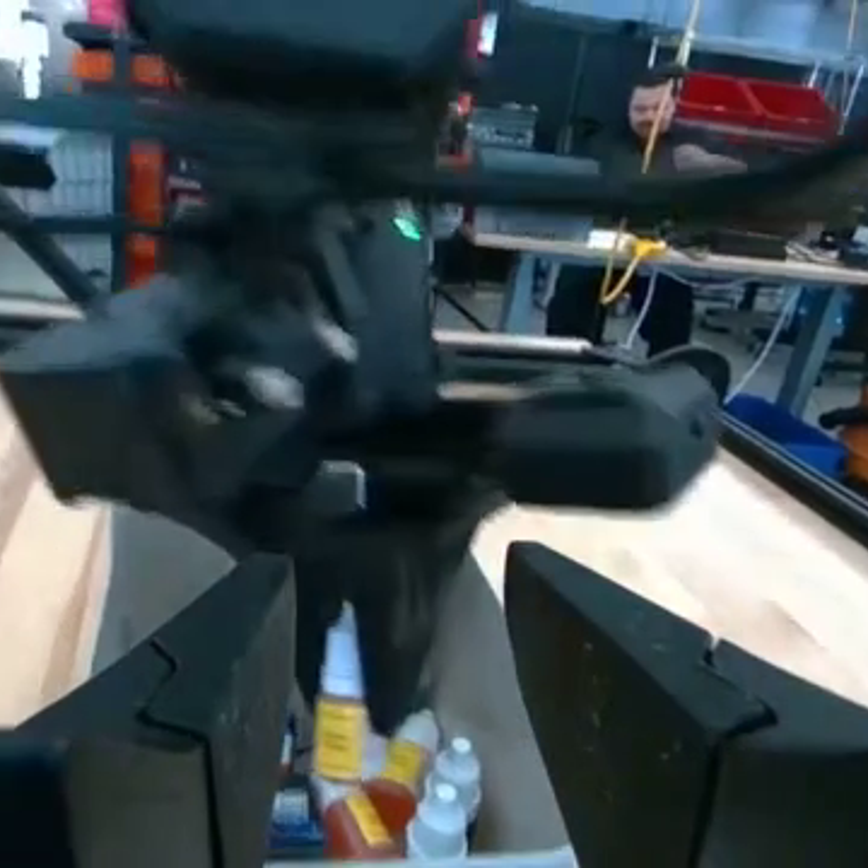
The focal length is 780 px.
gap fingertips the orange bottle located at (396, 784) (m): 0.186
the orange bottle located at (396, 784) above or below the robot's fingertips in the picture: below
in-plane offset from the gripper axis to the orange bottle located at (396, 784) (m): right by 0.013 / down by 0.149
